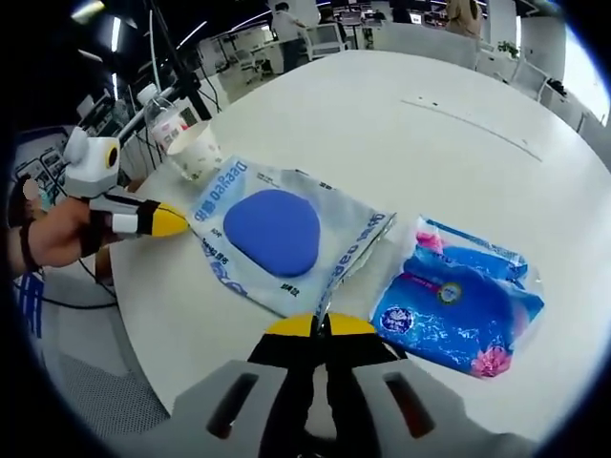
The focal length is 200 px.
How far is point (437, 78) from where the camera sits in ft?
1.201

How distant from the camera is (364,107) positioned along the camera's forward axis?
302mm

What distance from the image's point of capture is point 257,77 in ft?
11.395

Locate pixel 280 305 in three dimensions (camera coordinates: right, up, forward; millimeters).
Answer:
(-27, -65, 150)

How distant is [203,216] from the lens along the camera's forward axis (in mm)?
217

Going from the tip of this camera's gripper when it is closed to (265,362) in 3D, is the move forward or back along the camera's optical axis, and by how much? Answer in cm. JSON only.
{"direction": "back", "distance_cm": 6.6}

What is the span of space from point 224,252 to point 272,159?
14.2 cm

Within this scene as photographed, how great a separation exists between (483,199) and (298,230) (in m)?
0.200

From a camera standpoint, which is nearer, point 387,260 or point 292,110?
point 387,260

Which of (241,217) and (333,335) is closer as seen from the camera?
(333,335)

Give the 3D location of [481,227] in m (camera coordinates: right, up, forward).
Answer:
(0.162, -0.003, 0.147)

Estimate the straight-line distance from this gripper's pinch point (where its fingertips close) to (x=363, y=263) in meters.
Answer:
0.042

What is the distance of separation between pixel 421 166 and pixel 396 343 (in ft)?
0.606

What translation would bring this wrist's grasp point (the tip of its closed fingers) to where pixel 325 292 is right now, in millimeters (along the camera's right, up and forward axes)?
(-3, 4, 17)

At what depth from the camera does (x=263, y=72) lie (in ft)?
10.980

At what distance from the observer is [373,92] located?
1.111ft

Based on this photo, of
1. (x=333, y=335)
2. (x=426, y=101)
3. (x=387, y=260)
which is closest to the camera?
(x=333, y=335)

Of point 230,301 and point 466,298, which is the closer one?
point 466,298

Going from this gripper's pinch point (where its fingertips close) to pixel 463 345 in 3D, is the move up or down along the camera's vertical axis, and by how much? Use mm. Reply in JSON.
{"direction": "down", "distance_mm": 34}

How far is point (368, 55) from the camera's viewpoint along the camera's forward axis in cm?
57.9

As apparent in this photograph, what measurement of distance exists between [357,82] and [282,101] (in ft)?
0.601

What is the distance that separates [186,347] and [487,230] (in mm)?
315

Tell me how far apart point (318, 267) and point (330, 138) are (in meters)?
0.185

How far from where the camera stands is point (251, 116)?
1.232 ft

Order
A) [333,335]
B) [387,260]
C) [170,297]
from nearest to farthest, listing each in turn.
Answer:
[333,335] → [387,260] → [170,297]

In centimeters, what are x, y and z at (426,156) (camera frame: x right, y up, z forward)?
(13.6, 8.3, 21.0)

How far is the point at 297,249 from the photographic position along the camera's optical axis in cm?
17.0
